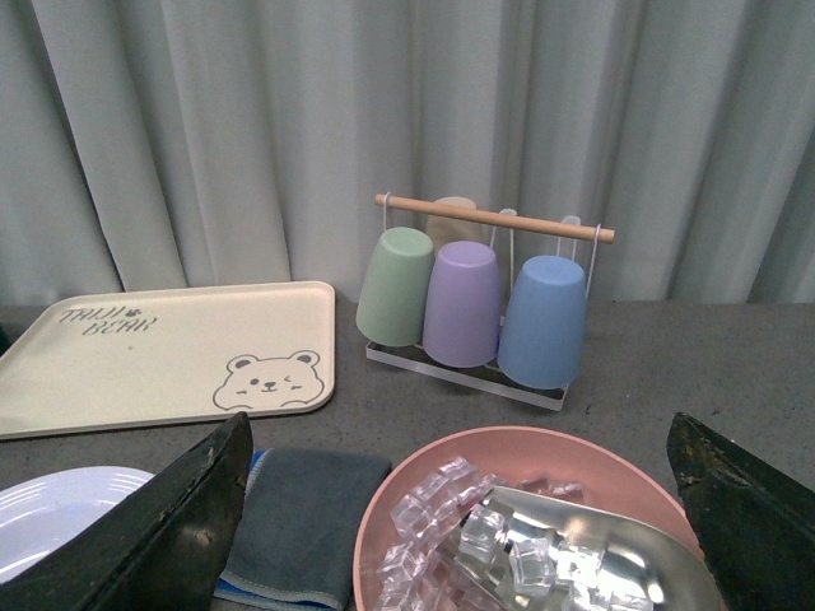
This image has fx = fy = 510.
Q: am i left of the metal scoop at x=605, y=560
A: Yes
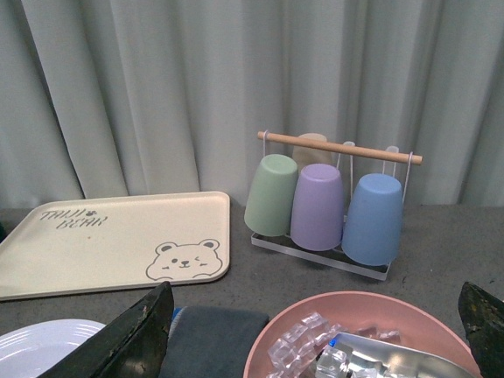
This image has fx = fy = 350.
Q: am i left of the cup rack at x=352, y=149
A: Yes
